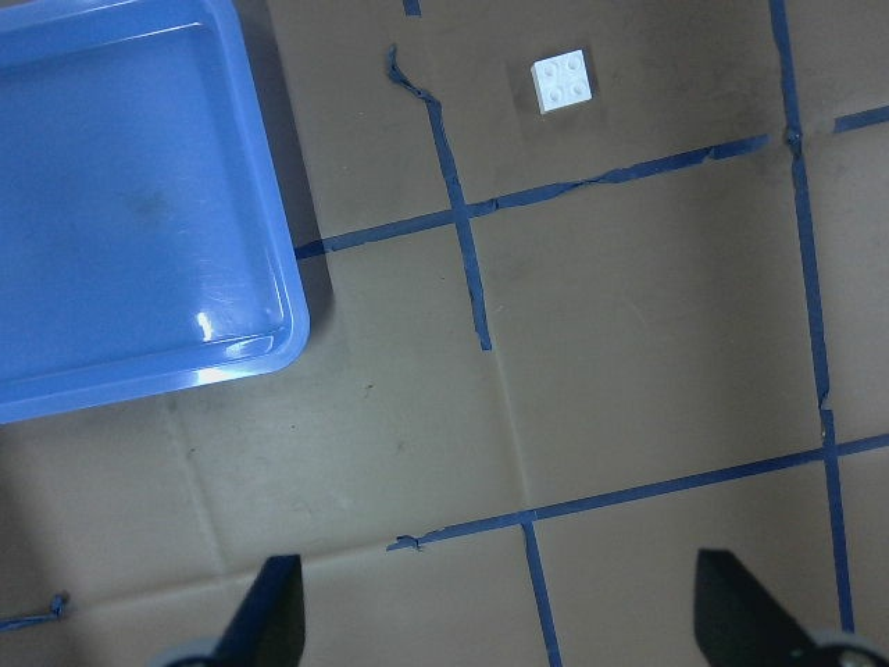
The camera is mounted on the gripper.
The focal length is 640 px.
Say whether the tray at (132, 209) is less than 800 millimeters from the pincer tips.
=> yes
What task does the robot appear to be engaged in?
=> It may be about to pick up the small block and place it in the tray, although nothing is being grasped yet.
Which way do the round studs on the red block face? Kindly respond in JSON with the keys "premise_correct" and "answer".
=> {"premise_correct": false, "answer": "The block is white rather than red; its round studs face up towards the camera."}
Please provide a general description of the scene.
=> The view looks down on a brownish-grey surface marked with a worn grid of blue tape. A glossy blue tray lies at the upper left, and a small white block with round studs sits near the top. Two dark, blurred gripper fingers are visible along the bottom edge.
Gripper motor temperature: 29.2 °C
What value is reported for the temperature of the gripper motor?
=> 29.2 °C
